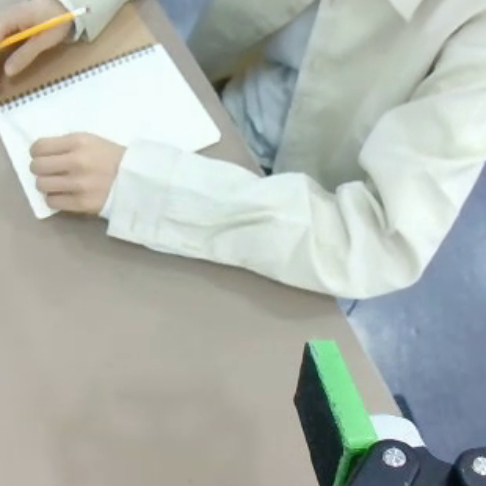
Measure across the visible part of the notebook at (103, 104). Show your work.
Actual size ≈ 21.0 cm
Edge pixels: (7, 150), (179, 70)
Size in the image = √((179 − 7)² + (150 − 70)²) = 190 px
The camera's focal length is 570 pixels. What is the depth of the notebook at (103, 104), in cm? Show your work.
Depth = focal length × actual size ÷ size in the image = 570 × 21.0 ÷ 190 = 63.0 cm
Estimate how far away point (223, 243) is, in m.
0.507
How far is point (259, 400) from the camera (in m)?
0.501
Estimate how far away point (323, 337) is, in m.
0.529
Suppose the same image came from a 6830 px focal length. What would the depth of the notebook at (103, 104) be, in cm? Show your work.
Depth = focal length × actual size ÷ size in the image = 6830 × 21.0 ÷ 190 = 754.9 cm
